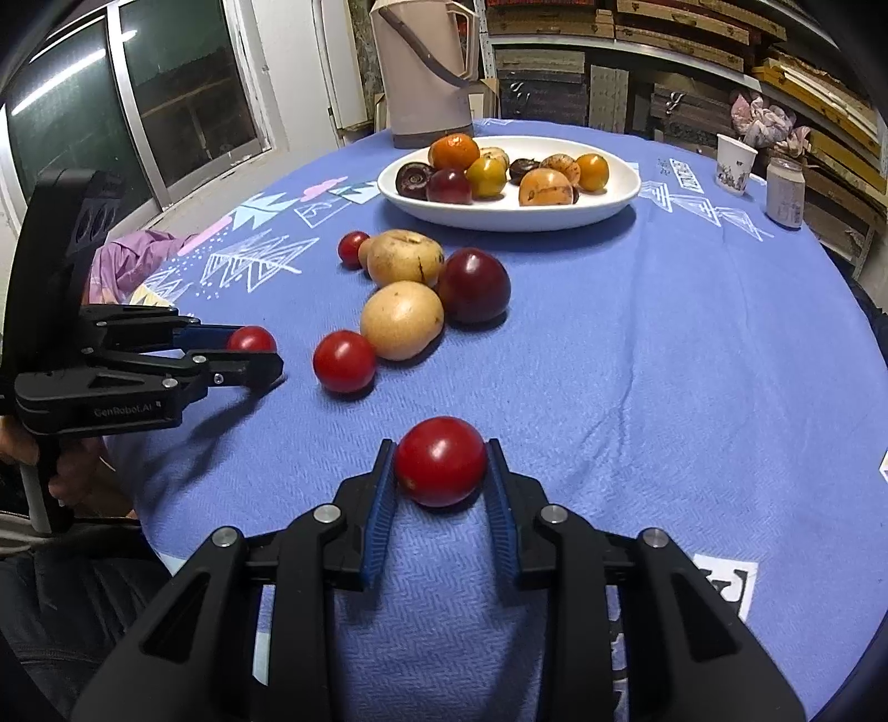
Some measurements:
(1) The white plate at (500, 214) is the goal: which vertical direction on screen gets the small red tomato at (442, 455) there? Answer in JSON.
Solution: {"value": "up"}
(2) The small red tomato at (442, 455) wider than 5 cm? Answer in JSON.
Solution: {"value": false}
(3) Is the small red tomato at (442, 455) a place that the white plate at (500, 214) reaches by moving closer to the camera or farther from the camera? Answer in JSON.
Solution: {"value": "closer"}
